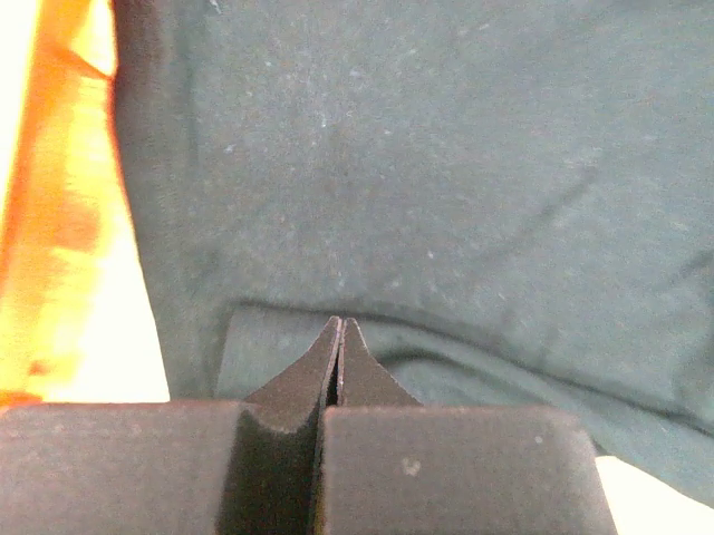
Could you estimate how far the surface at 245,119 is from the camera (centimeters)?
Roughly 19.7 cm from the viewpoint.
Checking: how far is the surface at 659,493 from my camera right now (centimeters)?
Its depth is about 27.7 cm.
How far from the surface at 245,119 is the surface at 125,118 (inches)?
2.0 in
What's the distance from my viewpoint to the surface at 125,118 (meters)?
The depth is 0.189 m.
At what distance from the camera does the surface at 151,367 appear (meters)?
The camera is 0.210 m from the surface at 151,367.
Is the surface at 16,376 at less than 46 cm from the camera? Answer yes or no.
yes
